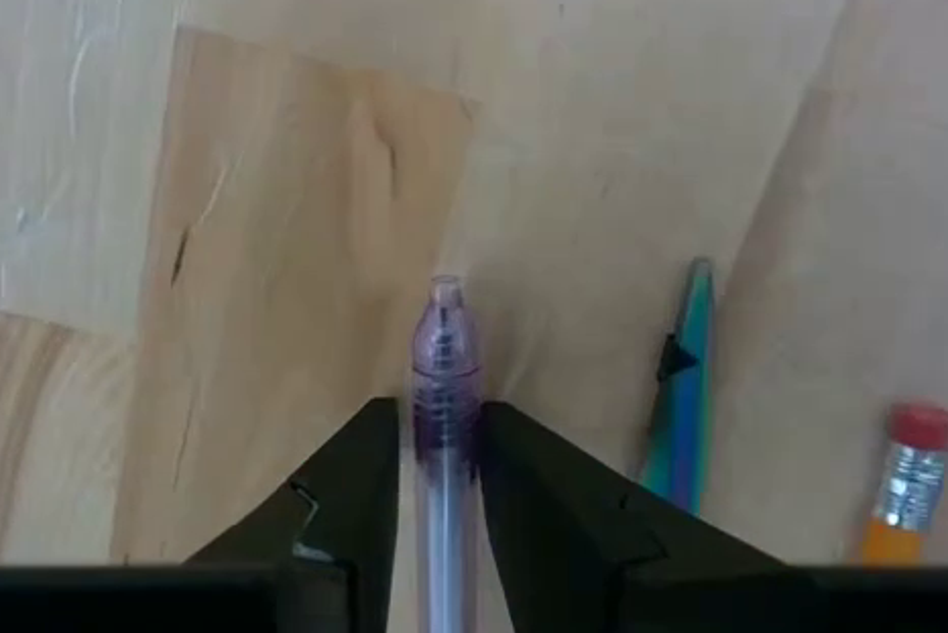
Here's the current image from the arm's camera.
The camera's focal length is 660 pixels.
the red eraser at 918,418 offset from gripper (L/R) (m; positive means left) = -0.077
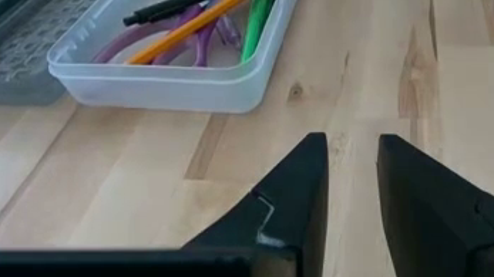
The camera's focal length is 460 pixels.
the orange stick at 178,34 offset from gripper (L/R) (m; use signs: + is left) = 0.094
